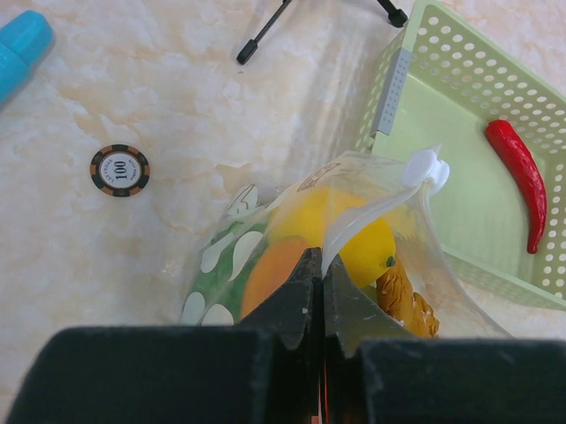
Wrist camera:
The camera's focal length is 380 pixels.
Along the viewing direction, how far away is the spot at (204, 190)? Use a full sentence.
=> The camera is separated from the spot at (204, 190) by 31.3 cm.
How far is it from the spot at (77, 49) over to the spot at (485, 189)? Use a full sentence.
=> The spot at (77, 49) and the spot at (485, 189) are 41.3 cm apart.
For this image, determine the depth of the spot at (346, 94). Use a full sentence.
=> The z-distance from the camera to the spot at (346, 94) is 37.3 cm.
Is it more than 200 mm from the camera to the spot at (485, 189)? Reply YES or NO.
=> YES.
